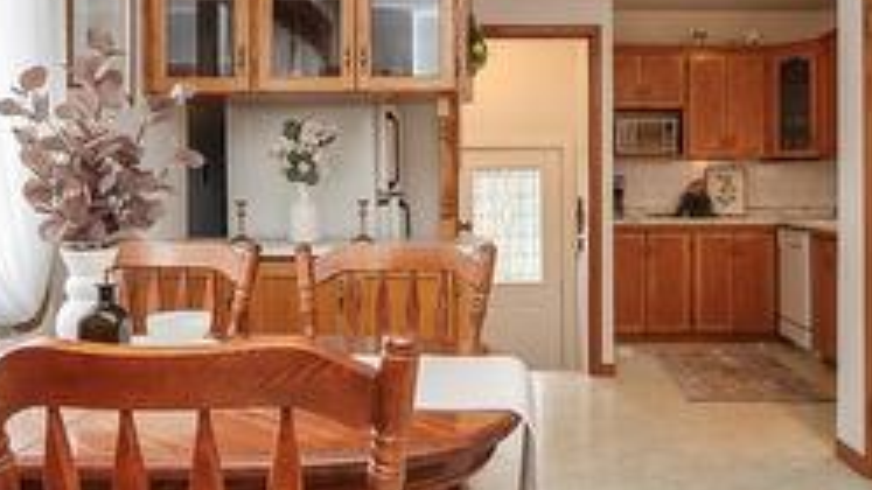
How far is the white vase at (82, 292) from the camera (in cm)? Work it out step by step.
Edge pixels: (82, 248), (75, 338)
Real span ≈ 17.3 cm
Span in pixels = √((82 − 75)² + (338 − 248)²) = 90 px
Focal length ≈ 920 px
Depth = focal length × real span ÷ span in pixels = 920 × 17.3 ÷ 90 = 176.8 cm
